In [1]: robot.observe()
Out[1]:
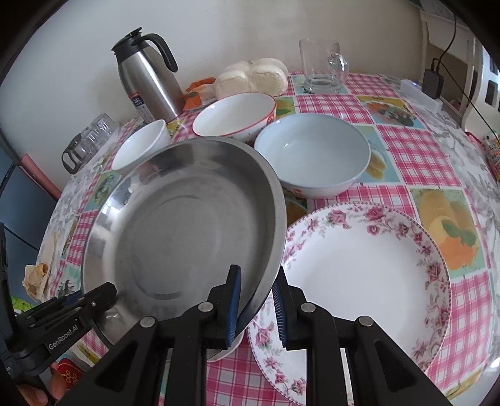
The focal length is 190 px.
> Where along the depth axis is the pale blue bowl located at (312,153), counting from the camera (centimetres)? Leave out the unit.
19.6
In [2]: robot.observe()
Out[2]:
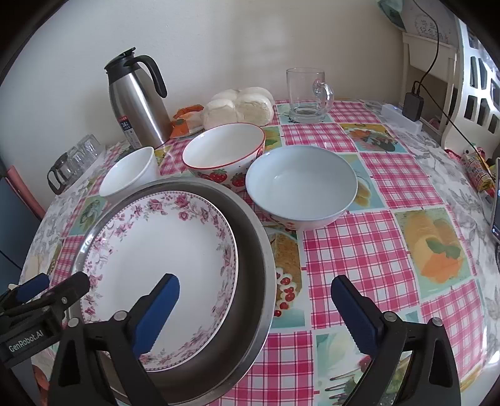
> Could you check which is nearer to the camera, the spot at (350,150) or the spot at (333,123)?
spot at (350,150)
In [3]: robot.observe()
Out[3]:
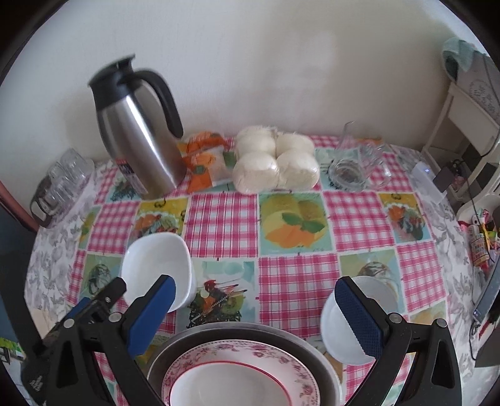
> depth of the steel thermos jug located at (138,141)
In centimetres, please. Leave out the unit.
24.9
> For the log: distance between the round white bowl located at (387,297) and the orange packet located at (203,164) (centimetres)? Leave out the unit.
36.2
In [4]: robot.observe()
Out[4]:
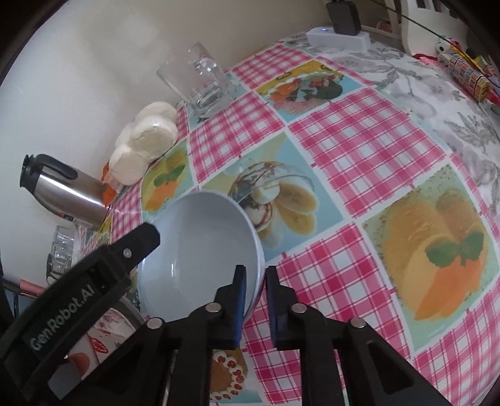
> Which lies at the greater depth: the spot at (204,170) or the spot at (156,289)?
spot at (204,170)
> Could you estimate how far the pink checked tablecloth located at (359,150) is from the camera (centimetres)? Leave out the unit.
14.6
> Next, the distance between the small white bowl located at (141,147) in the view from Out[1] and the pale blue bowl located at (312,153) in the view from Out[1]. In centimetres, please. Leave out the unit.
30.4
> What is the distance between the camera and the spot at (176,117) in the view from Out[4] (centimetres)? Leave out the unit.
30.3
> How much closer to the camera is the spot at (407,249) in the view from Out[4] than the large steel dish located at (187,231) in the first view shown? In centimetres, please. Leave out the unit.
6.4
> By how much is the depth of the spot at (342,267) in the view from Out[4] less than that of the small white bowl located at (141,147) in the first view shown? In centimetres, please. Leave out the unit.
17.3
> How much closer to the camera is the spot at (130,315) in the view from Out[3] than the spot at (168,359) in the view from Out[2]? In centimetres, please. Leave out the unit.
3.7
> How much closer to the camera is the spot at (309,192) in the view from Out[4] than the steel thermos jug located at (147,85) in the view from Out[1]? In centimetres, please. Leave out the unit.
14.9
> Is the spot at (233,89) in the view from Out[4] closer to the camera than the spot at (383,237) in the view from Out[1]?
nope
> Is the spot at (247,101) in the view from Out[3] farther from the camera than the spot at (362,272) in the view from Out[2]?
yep
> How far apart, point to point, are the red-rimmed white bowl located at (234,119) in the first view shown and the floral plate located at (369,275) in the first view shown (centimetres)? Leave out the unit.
26.6
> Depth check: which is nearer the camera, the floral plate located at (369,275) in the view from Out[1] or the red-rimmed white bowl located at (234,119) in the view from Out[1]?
floral plate
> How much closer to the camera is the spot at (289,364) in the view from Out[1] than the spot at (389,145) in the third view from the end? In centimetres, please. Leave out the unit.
16.0
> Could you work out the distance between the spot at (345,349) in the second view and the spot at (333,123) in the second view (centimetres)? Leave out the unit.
39.9
